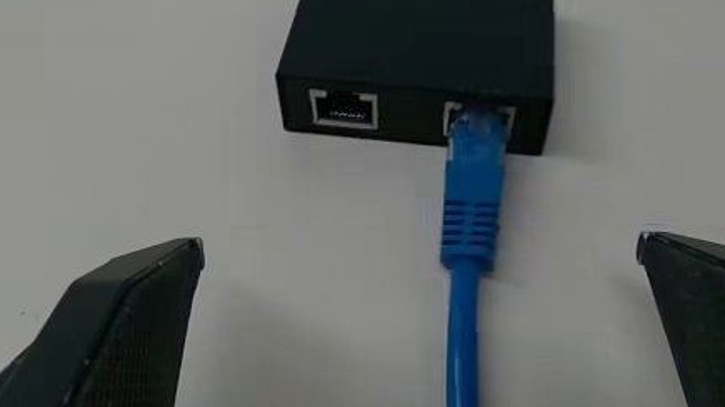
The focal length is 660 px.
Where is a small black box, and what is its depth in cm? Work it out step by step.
Position in the image: (409, 32)
Edges: (290, 34), (553, 56)
Span in pixels = sqrt((553 - 290)**2 + (56 - 34)**2) = 264 px
Actual span ~ 5.4 cm
Distance = focal length * actual span / span in pixels = 660 * 5.4 / 264 = 13.5 cm
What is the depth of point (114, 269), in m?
0.08
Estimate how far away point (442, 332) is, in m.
0.12
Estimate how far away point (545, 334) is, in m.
0.12
